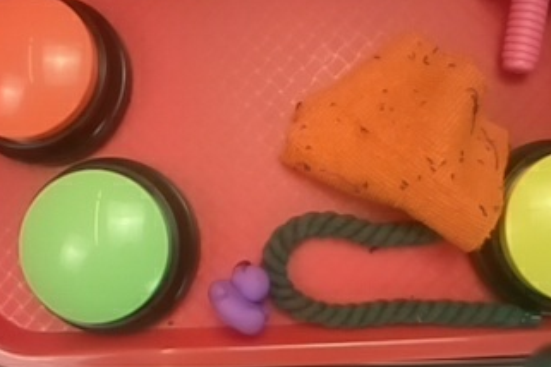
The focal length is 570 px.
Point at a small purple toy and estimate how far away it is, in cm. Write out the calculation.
Location: (239, 302)
Opposite edges: (223, 320), (266, 277)
Size in the image = √((266 - 223)² + (320 - 277)²) = 61 px
Physical size ≈ 2.8 cm
Distance from the camera = focal length × physical size / size in the image = 570 × 2.8 / 61 = 26.2 cm
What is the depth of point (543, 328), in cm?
27.8
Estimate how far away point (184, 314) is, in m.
0.28
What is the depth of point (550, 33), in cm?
29.0
